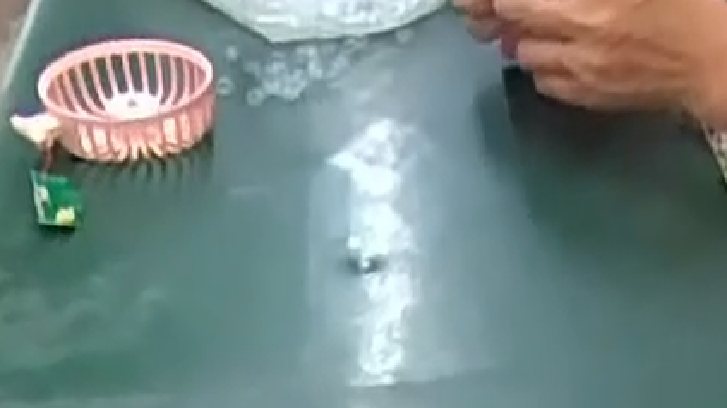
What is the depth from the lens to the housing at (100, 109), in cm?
71.4
